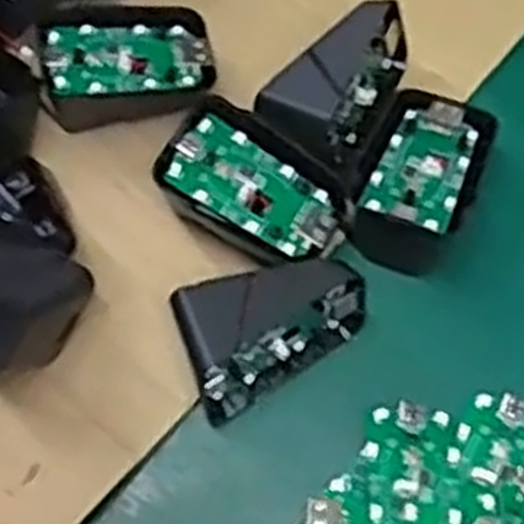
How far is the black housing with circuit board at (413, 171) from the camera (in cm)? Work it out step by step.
Endpoints: (446, 98), (389, 269)
Real size ≈ 6.9 cm
Size in pixels = √((446 - 389)² + (269 - 98)²) = 180 px
Focal length ≈ 1070 px
Depth = focal length × real size / size in pixels = 1070 × 6.9 / 180 = 41.0 cm
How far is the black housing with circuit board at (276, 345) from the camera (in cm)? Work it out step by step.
Endpoints: (187, 356), (365, 299)
Real size ≈ 6.7 cm
Size in pixels = √((365 - 187)² + (356 - 299)²) = 187 px
Depth = focal length × real size / size in pixels = 1070 × 6.7 / 187 = 38.3 cm
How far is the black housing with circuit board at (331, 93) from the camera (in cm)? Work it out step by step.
Endpoints: (398, 4), (293, 143)
Real size ≈ 6.9 cm
Size in pixels = √((398 - 293)² + (143 - 4)²) = 174 px
Depth = focal length × real size / size in pixels = 1070 × 6.9 / 174 = 42.4 cm
